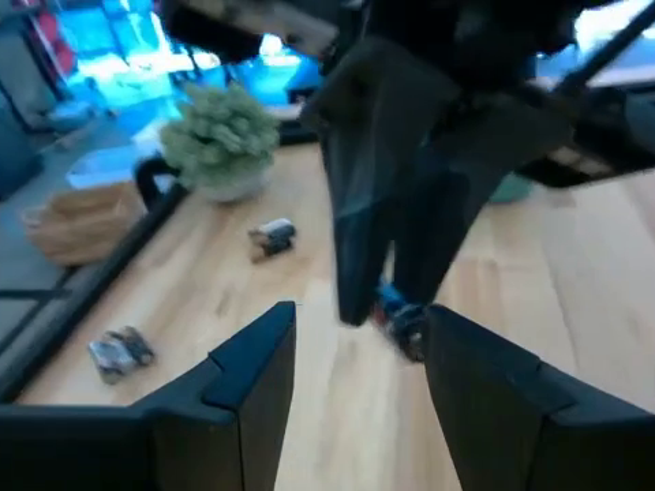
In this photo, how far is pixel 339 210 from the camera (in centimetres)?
14.6

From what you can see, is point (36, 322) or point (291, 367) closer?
point (291, 367)

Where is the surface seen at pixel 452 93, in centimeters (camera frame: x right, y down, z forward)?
(3.6, -4.4, 12.8)

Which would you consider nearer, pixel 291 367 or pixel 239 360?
pixel 239 360

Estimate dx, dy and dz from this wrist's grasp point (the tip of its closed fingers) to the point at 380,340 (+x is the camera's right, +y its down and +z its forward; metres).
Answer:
(0.033, 0.057, 0.248)

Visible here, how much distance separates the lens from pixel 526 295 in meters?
0.370

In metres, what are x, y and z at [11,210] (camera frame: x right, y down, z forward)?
(-1.996, -0.220, 2.741)

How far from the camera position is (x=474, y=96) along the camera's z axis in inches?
5.84

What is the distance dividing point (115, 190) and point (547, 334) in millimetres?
2211

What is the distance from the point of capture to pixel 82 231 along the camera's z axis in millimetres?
1991

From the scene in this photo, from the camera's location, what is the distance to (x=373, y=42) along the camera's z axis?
0.119 m

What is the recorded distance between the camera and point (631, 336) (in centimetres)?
31.9

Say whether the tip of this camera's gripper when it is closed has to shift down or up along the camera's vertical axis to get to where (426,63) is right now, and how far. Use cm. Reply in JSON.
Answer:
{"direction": "up", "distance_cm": 7.1}

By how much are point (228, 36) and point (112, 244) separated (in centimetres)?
211.4

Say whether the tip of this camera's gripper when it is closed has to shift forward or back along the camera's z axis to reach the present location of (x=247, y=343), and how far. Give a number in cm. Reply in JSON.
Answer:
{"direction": "back", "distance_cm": 2.8}

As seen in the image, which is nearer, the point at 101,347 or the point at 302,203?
the point at 101,347

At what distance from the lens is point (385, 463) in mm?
277

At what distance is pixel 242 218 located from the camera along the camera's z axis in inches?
21.81

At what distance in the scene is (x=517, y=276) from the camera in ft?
1.278

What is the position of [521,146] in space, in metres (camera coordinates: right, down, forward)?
(0.061, -0.031, 0.140)

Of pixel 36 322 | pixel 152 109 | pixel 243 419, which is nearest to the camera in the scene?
pixel 243 419

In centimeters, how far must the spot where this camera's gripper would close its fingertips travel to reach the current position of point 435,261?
4.3

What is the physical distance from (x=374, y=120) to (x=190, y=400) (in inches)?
3.75

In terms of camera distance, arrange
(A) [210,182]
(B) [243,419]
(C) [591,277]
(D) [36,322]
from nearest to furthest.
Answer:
(B) [243,419] < (C) [591,277] < (A) [210,182] < (D) [36,322]

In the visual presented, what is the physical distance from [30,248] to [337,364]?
2.526 metres

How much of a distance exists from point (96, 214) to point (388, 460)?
7.479ft

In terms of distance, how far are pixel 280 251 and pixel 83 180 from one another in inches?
87.83
